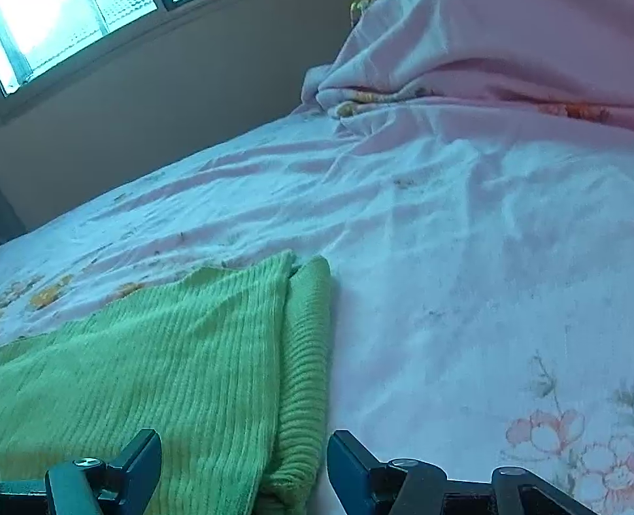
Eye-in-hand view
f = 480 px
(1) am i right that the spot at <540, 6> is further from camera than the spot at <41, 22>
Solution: No
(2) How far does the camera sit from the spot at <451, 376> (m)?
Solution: About 0.203 metres
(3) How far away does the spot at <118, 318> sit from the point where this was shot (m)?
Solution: About 0.371 metres
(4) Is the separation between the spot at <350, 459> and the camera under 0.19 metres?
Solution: Yes
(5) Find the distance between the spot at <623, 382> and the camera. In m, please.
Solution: About 0.166 metres
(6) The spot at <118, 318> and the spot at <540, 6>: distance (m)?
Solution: About 0.508 metres
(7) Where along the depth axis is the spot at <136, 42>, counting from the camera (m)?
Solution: About 1.560 metres
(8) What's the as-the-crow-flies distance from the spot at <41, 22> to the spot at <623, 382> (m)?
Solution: About 2.174 metres
